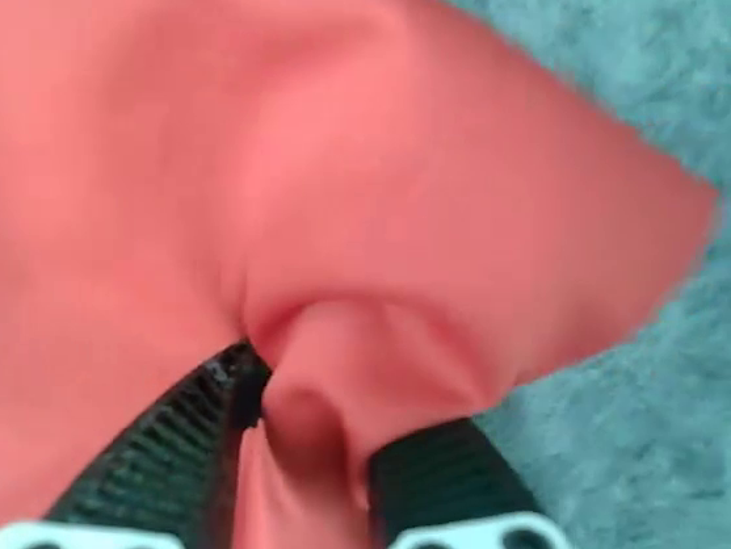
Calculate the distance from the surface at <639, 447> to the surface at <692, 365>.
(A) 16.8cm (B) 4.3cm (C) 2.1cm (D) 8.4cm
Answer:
C
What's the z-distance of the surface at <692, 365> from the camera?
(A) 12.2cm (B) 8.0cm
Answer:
A
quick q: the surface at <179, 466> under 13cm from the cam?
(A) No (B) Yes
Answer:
B
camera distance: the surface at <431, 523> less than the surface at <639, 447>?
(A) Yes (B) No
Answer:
A
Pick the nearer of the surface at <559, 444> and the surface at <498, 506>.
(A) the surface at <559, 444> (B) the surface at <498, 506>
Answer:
B
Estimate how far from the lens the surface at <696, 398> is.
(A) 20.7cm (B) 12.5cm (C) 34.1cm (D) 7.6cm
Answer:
B
